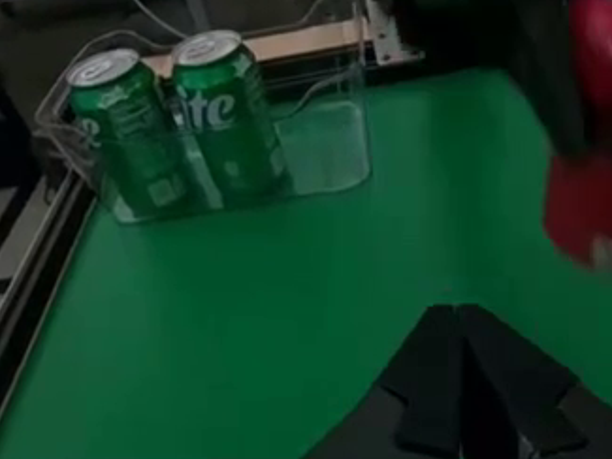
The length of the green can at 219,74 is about 13.3 cm.
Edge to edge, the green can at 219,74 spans 6.2 cm.
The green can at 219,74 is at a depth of 44.1 cm.
